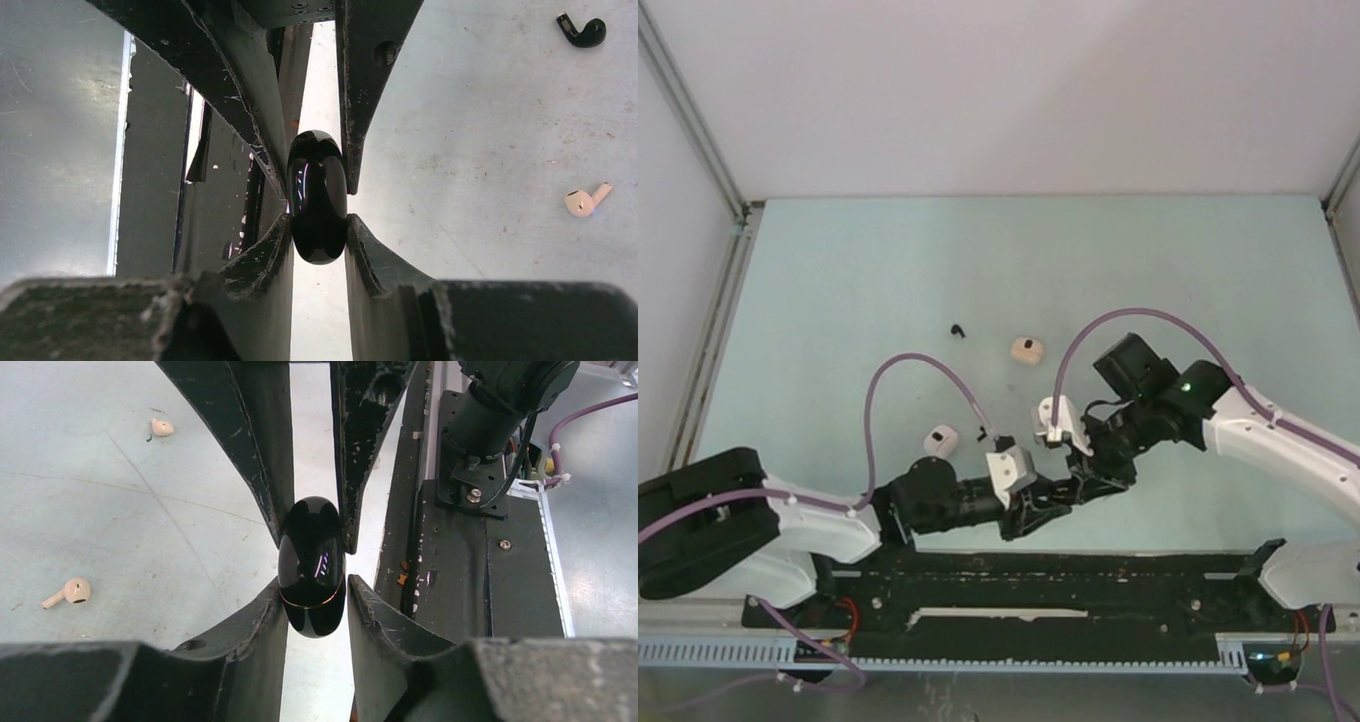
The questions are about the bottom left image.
What is the fingertip distance to the charging case located at column 312, row 565 in cm? That's about 3.9 cm.
Find the left/right offset of the beige-pink earbud located at column 71, row 591 relative to the tips of the gripper. Measure in cm. About 17.2 cm to the left, I think.
Along the gripper's pointing direction, how far is the fingertip plane from the beige-pink earbud located at column 71, row 591 in cm? Estimated 3.5 cm.
